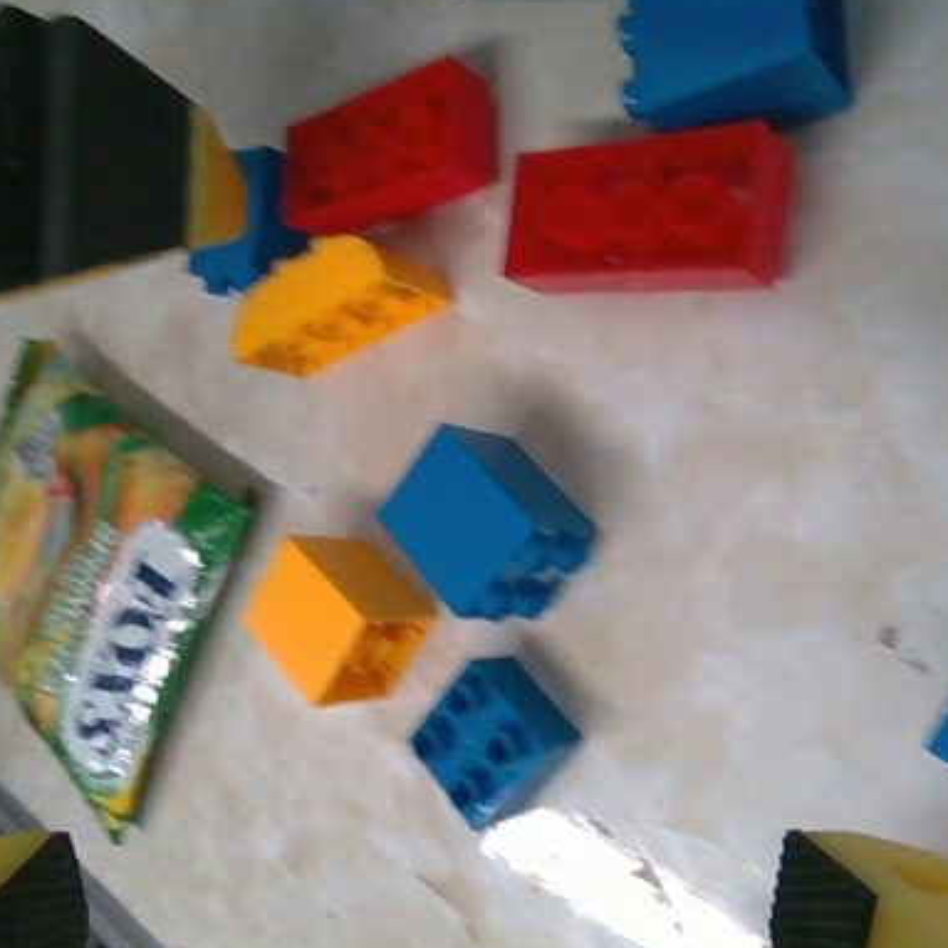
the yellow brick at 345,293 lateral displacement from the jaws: left by 22 millimetres
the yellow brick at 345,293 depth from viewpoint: 265 millimetres
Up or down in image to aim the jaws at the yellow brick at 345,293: up
